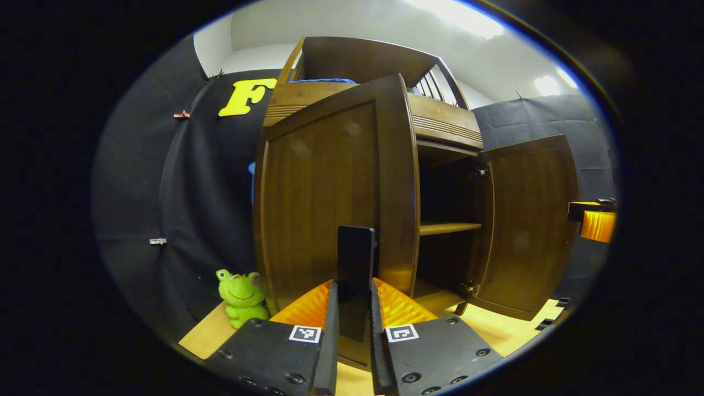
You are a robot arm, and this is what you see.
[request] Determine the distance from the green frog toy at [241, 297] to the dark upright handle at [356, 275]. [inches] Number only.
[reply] 18.0
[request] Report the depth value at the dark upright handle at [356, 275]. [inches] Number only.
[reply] 4.5
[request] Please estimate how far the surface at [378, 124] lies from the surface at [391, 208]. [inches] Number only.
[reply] 3.4
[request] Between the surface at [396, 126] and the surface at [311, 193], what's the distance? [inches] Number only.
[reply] 4.7
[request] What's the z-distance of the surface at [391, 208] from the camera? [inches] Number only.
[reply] 5.3
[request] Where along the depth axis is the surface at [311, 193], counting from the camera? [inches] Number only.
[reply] 7.5
